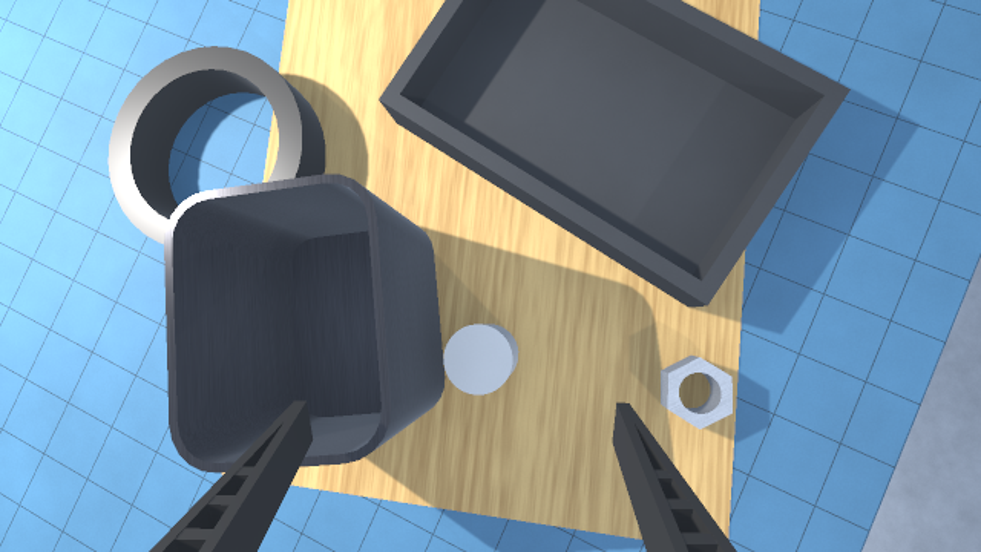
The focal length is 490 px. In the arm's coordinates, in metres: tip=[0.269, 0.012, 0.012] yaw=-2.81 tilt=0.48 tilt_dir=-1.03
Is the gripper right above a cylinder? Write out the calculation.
Cylinder: at (480, 358)
Going straight down, the gripper lands at: (494, 384)
Offset right in the image ~ -0.001 m
Offset up in the image ~ 0.015 m
Image right, in the arm's axes = (cos(yaw), sin(yaw)) = (cos(-2.81), sin(-2.81)) = (-0.946, -0.326)
Image up, in the arm's axes = (-sin(yaw), cos(yaw)) = (0.326, -0.946)
Move = offset right * image right + offset up * image up = -0.001 * (-0.946, -0.326) + 0.015 * (0.326, -0.946) = (0.006, -0.014) m
New position = tip + move = (0.269, 0.012) + (0.006, -0.014) = (0.275, -0.002) m
Length of the move = sqrt(0.006**2 + (-0.014)**2) = 0.015 m
Lined up (within 0.02 m)? 0.015 < 0.02, so yes
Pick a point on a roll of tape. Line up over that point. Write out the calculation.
Roll of tape: at (177, 103)
Going straight down, the gripper lands at: (494, 384)
Offset right in the image ~ -0.161 m
Offset up in the image ~ 0.139 m
Image right, in the arm's axes = (cos(yaw), sin(yaw)) = (cos(-2.81), sin(-2.81)) = (-0.946, -0.326)
Image up, in the arm's axes = (-sin(yaw), cos(yaw)) = (0.326, -0.946)
Move = offset right * image right + offset up * image up = -0.161 * (-0.946, -0.326) + 0.139 * (0.326, -0.946) = (0.198, -0.079) m
New position = tip + move = (0.269, 0.012) + (0.198, -0.079) = (0.467, -0.067) m
Length of the move = sqrt(0.198**2 + (-0.079)**2) = 0.213 m
Already lined up (within 0.02 m)? 0.213 >= 0.02, so no
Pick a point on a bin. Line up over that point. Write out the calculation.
Bin: at (298, 319)
Going straight down, the gripper lands at: (494, 384)
Offset right in the image ~ -0.096 m
Offset up in the image ~ 0.030 m
Image right, in the arm's axes = (cos(yaw), sin(yaw)) = (cos(-2.81), sin(-2.81)) = (-0.946, -0.326)
Image up, in the arm's axes = (-sin(yaw), cos(yaw)) = (0.326, -0.946)
Move = offset right * image right + offset up * image up = -0.096 * (-0.946, -0.326) + 0.030 * (0.326, -0.946) = (0.101, 0.003) m
New position = tip + move = (0.269, 0.012) + (0.101, 0.003) = (0.370, 0.015) m
Length of the move = sqrt(0.101**2 + 0.003**2) = 0.101 m
Already lined up (within 0.02 m)? 0.101 >= 0.02, so no
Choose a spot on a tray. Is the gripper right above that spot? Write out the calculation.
Tray: at (620, 123)
Going straight down, the gripper lands at: (494, 384)
Offset right in the image ~ 0.059 m
Offset up in the image ~ 0.122 m
Image right, in the arm's axes = (cos(yaw), sin(yaw)) = (cos(-2.81), sin(-2.81)) = (-0.946, -0.326)
Image up, in the arm's axes = (-sin(yaw), cos(yaw)) = (0.326, -0.946)
Move = offset right * image right + offset up * image up = 0.059 * (-0.946, -0.326) + 0.122 * (0.326, -0.946) = (-0.016, -0.135) m
New position = tip + move = (0.269, 0.012) + (-0.016, -0.135) = (0.253, -0.123) m
Length of the move = sqrt((-0.016)**2 + (-0.135)**2) = 0.136 m
Lined up (within 0.02 m)? 0.136 >= 0.02, so no
